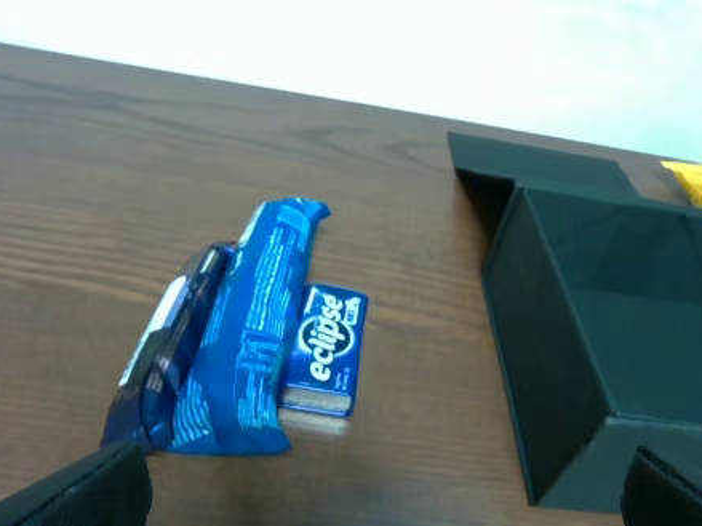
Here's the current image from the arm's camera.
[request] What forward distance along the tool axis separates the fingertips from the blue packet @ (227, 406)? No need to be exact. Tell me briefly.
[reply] Estimated 0.12 metres.
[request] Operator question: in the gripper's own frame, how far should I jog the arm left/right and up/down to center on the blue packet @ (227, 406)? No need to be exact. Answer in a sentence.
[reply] You'd move 0.07 metres to the left and 0.08 metres down.
